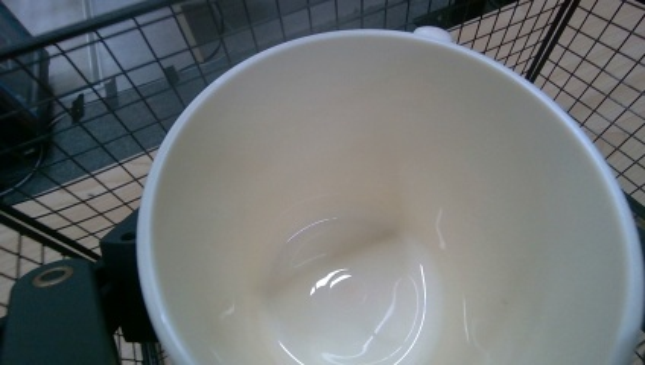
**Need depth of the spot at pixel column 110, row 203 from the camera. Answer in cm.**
30.2 centimeters

